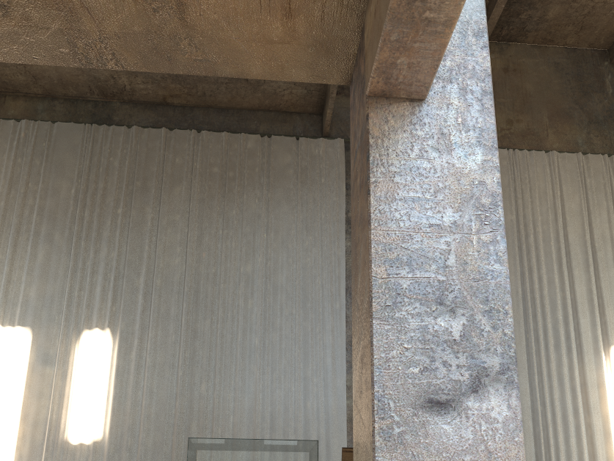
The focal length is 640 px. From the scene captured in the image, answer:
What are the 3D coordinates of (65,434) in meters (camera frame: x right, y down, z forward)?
(-4.13, 3.47, 10.67)

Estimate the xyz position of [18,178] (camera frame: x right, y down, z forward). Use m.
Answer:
(-5.53, -0.97, 12.70)

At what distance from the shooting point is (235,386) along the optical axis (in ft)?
36.9

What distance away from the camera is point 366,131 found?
361 cm

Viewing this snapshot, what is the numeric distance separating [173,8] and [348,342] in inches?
349

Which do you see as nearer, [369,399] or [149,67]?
[369,399]

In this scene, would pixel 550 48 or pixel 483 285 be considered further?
pixel 550 48

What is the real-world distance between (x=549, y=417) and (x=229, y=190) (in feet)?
24.4

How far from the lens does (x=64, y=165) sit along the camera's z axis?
42.2 feet

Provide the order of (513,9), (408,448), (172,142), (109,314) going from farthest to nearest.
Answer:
(513,9), (172,142), (109,314), (408,448)

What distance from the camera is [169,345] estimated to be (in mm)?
11460

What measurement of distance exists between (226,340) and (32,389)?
11.3 ft

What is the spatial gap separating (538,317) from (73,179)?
935 cm

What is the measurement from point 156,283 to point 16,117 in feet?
15.3

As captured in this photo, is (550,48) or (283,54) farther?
(550,48)

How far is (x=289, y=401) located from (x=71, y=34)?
8300 millimetres

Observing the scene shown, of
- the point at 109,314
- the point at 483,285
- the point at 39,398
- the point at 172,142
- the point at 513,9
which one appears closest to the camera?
the point at 483,285

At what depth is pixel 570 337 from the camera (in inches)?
477

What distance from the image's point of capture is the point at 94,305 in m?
11.7

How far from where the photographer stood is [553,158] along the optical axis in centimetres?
1384

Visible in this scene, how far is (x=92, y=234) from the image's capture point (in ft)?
40.3

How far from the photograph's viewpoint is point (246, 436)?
10.9 metres

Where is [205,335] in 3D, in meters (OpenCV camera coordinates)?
(-1.86, 1.90, 11.61)
